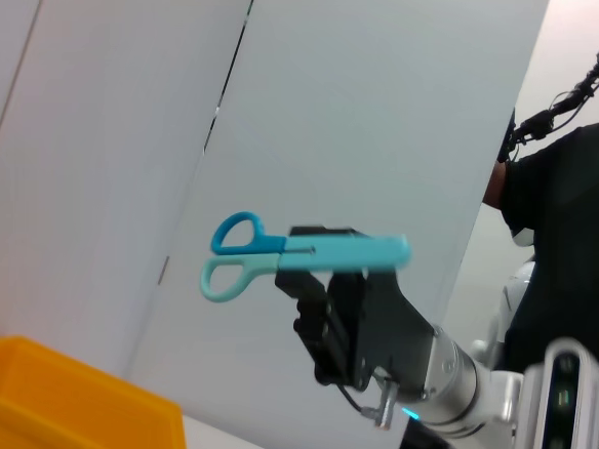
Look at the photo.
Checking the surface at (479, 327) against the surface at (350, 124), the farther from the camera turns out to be the surface at (479, 327).
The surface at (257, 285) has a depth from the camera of 34.8 in.
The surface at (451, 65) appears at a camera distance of 34.0 in.
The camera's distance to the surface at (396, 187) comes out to 34.2 in.
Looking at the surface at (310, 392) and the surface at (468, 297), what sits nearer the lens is the surface at (310, 392).
